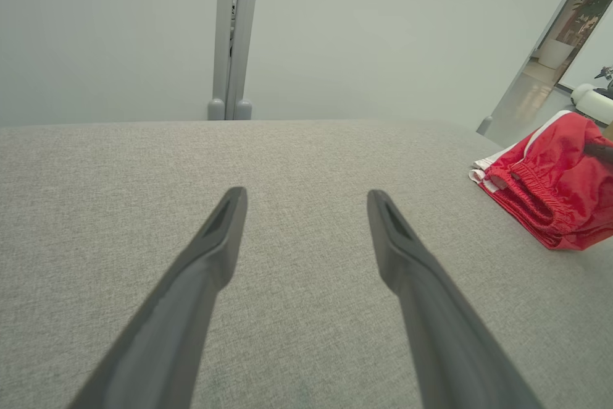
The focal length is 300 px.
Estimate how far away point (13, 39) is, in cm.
49.7
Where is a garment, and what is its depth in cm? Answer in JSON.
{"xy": [564, 186], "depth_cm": 34.3}
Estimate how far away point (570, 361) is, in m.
0.229
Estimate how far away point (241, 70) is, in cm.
70.1
